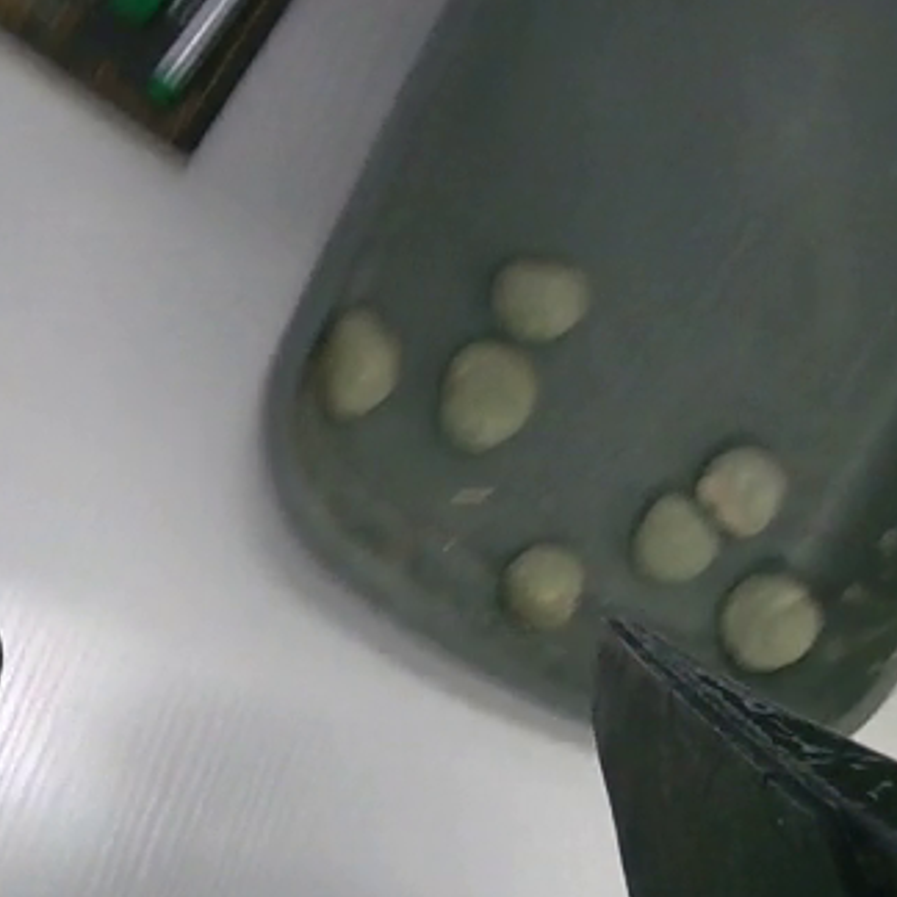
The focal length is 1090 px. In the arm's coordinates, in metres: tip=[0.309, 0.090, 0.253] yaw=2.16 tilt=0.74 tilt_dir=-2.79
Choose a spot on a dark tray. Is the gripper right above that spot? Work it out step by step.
Dark tray: pixel (848, 103)
Going straight down, the gripper lands at: (204, 452)
Error right in the picture ≈ 0.246 m
Error up in the picture ≈ 0.128 m
Picture right, in the arm's axes = (cos(yaw), sin(yaw)) = (cos(2.16), sin(2.16)) = (-0.556, 0.831)
Picture up, in the arm's axes = (-sin(yaw), cos(yaw)) = (-0.831, -0.556)
Move = error right · picture right + error up · picture up = 0.246 · (-0.556, 0.831) + 0.128 · (-0.831, -0.556) = (-0.243, 0.133) m
New position = tip + move = (0.309, 0.090) + (-0.243, 0.133) = (0.066, 0.223) m
Length of the move = √((-0.243)² + 0.133²) = 0.277 m
Lined up (within 0.02 m)? 0.277 ≥ 0.02, so no
